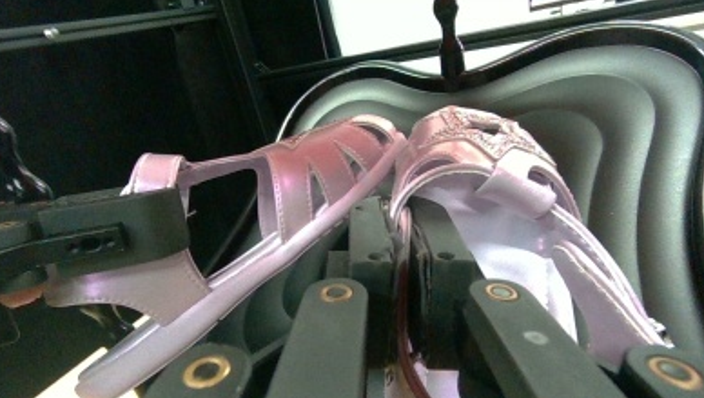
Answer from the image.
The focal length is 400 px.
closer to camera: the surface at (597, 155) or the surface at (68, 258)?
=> The surface at (68, 258)
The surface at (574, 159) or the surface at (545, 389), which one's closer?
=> The surface at (545, 389)
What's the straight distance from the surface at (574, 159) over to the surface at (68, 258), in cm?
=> 22.2cm
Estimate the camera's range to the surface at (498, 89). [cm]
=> 25.2cm
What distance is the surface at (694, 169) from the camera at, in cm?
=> 16.9cm
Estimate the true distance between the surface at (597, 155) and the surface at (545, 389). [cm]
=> 18.1cm
